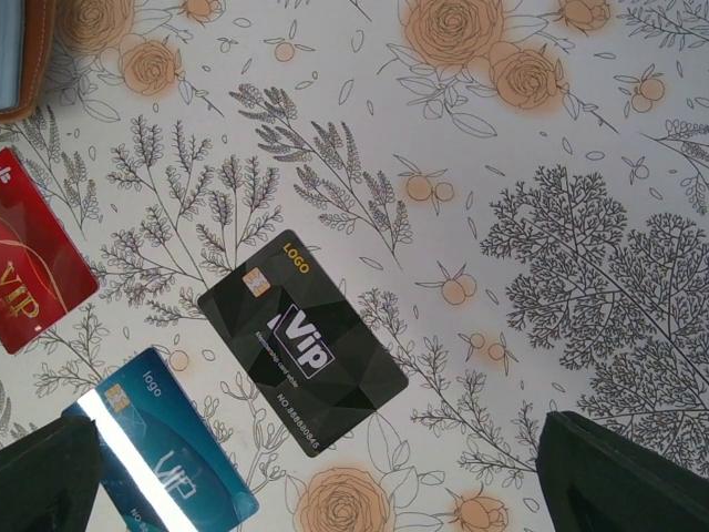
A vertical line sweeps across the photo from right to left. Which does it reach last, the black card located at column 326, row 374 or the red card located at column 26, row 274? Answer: The red card.
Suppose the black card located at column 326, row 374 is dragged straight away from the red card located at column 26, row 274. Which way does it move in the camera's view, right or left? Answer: Right.
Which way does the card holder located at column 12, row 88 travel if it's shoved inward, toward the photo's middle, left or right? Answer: Right.
